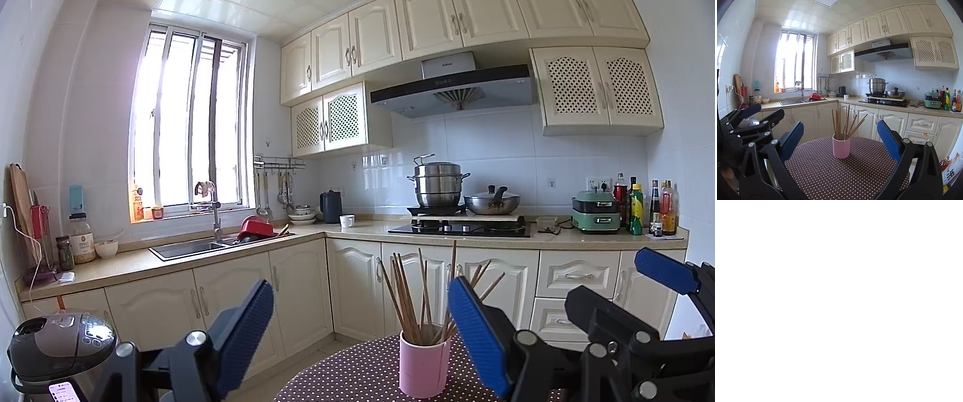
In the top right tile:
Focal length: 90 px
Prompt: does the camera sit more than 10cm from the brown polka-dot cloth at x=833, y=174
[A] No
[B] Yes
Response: B

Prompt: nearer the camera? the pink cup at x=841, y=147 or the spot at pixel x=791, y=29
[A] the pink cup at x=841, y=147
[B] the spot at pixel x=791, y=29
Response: A

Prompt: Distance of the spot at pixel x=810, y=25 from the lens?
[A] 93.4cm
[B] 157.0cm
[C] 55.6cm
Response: B

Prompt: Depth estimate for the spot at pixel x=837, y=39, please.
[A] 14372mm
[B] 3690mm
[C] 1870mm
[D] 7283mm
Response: C

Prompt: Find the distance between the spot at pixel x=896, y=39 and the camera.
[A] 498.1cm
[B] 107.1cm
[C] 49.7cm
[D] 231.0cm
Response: B

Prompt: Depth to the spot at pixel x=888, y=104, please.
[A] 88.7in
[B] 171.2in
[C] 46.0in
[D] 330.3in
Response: C

